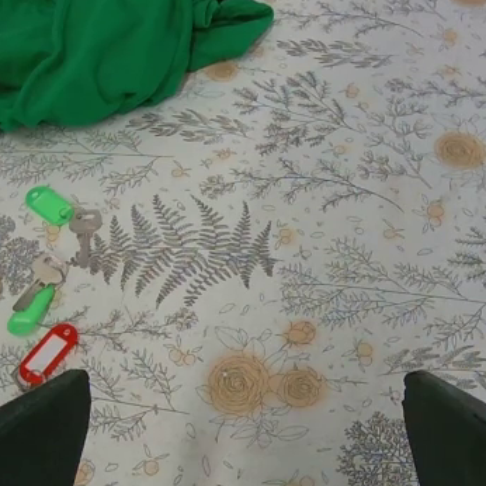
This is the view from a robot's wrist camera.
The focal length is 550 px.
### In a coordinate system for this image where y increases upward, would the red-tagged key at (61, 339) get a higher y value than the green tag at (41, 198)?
no

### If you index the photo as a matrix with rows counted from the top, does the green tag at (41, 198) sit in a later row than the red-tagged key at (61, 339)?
no

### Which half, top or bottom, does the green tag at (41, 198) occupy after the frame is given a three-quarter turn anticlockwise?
top

